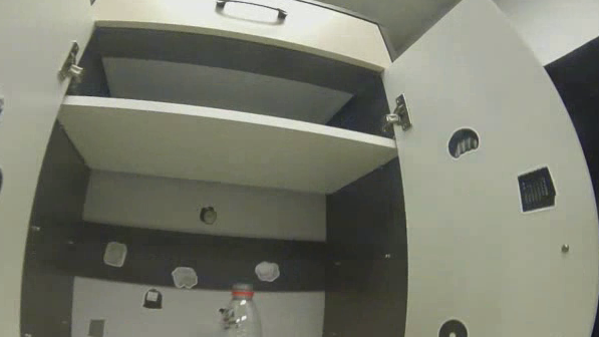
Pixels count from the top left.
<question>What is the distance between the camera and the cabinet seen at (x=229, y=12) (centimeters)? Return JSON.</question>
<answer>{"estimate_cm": 43.2}</answer>
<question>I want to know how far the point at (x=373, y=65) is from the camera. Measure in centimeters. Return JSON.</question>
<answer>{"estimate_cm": 49.3}</answer>
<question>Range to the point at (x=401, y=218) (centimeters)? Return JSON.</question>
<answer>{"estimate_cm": 44.5}</answer>
